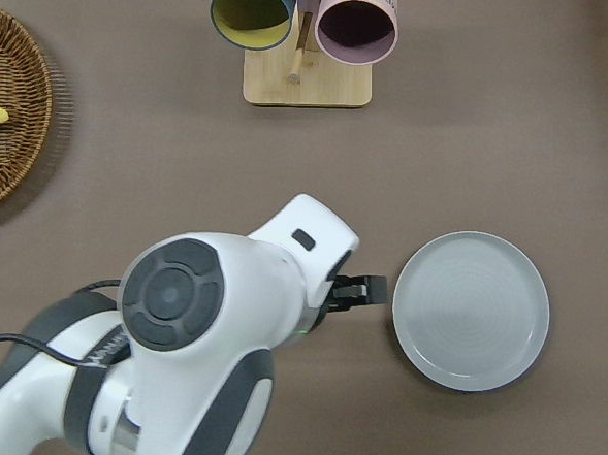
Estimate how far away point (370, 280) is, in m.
0.653
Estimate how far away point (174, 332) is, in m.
0.421
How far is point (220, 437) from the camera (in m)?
0.453
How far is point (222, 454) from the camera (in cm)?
45.5
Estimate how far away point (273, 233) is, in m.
0.569
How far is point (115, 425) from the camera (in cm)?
45.6
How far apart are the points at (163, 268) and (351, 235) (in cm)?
17.7
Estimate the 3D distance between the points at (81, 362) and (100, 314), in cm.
4.0
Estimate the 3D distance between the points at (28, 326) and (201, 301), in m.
0.150
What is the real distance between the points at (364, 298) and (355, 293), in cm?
1.0
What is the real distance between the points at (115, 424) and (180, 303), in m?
0.101
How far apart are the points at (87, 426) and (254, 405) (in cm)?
10.8
